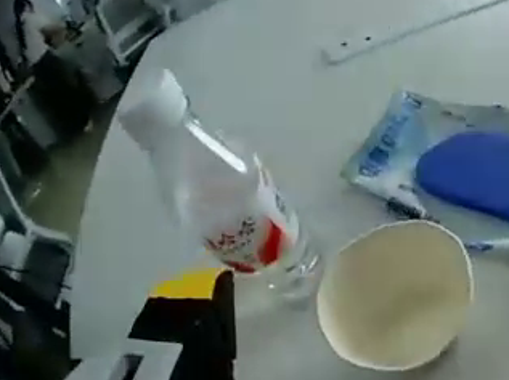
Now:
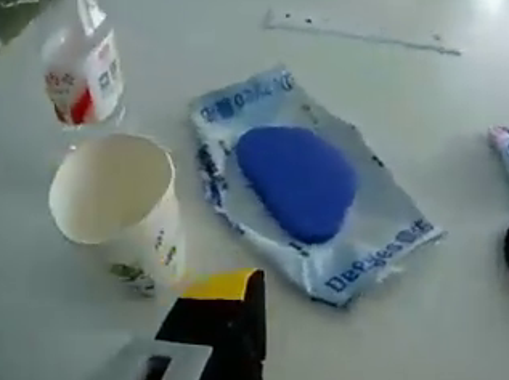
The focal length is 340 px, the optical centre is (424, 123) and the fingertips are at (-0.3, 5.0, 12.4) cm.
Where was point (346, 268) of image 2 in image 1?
out of view
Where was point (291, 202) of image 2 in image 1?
[504, 197]
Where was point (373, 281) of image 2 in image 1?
out of view
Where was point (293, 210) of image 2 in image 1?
out of view
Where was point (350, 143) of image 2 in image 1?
[507, 121]
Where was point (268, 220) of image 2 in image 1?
[497, 223]
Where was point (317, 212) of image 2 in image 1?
out of view
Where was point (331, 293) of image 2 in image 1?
out of view
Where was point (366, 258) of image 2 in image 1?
out of view
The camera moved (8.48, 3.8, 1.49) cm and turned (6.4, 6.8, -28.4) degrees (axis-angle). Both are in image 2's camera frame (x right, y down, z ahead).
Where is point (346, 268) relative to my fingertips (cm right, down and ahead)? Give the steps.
In image 1: out of view, so can't triangulate
Estimated depth ~ 19.2 cm
Right of the camera ~ -4.8 cm
Down from the camera ~ 9.0 cm
Offset = (right, down, depth) - fingertips = (-4.8, 9.0, 19.2) - (-0.3, 5.0, 12.4) = (-4.5, 4.0, 6.8) cm
Is that point where the fingertips would close? no
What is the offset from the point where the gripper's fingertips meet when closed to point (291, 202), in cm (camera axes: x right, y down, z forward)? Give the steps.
In image 1: (504, 197)
Lens distortion: too large to triangulate
Estimated depth ~ 21.7 cm
Right of the camera ~ -9.1 cm
Down from the camera ~ 5.5 cm
Offset = (right, down, depth) - fingertips = (-9.1, 5.5, 21.7) - (-0.3, 5.0, 12.4) = (-8.8, 0.5, 9.3) cm
Is that point where the fingertips would close? no
